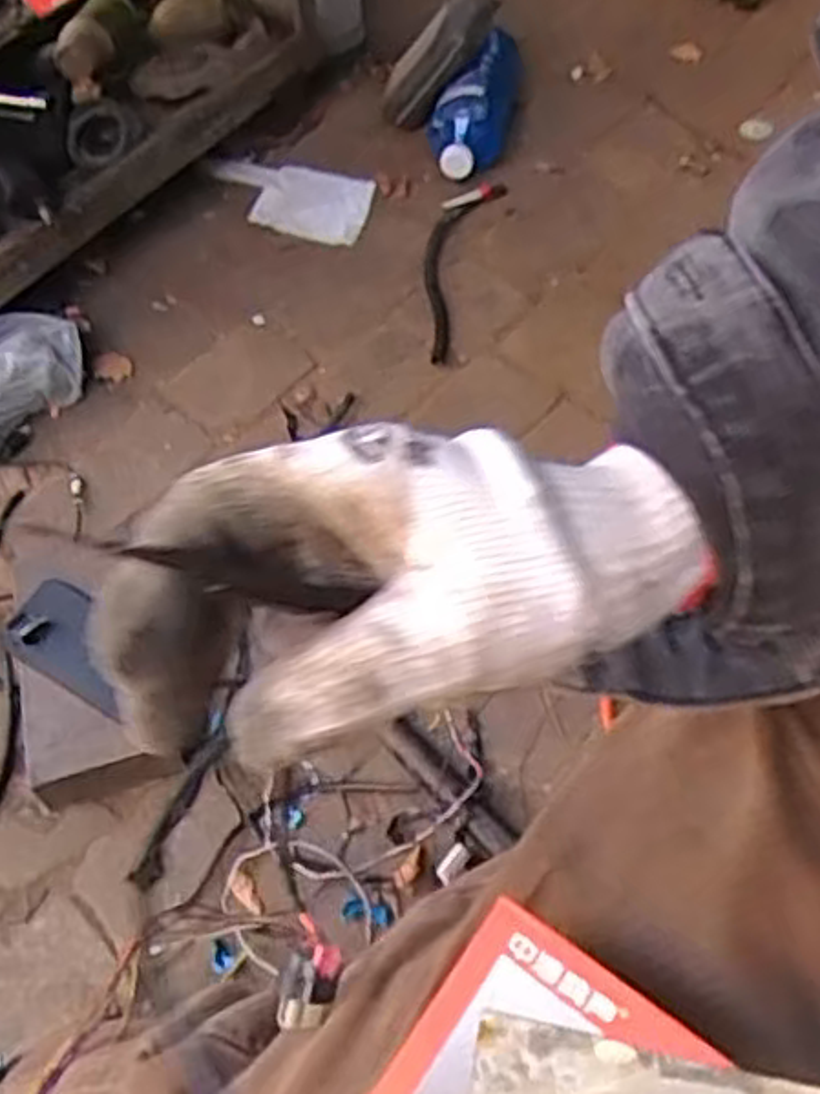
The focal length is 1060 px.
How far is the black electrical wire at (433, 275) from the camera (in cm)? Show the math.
Edge pixels: (493, 182), (430, 364)
Physical size: about 22.2 cm
Size in pixels = sqrt((493 - 430)^2 + (364 - 182)^2) = 193 px
Depth = focal length * physical size / size in pixels = 1060 * 22.2 / 193 = 121.9 cm
